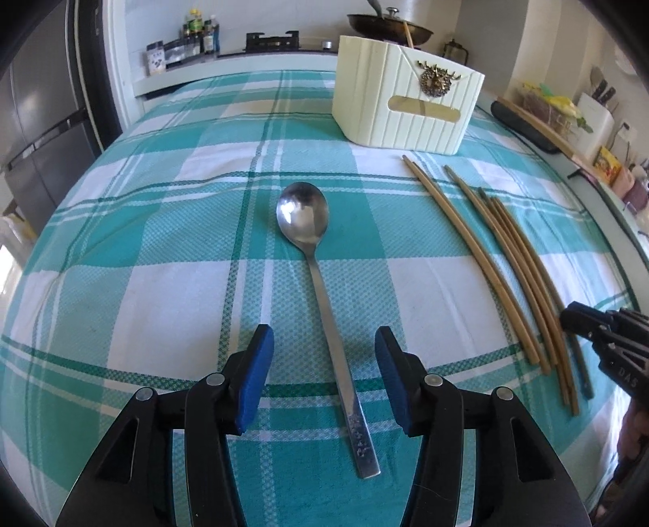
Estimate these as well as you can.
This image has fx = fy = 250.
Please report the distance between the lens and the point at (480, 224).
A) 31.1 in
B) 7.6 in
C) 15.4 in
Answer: B)
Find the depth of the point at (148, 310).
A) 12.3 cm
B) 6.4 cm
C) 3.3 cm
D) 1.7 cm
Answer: A)
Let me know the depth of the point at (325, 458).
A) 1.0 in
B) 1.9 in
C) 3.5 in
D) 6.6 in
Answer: C)
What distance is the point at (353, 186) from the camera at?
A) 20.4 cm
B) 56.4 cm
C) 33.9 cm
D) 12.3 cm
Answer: A)
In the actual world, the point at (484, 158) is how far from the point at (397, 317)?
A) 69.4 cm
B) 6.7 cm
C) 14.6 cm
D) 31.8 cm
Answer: D)
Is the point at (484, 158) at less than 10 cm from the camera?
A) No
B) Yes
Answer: A)
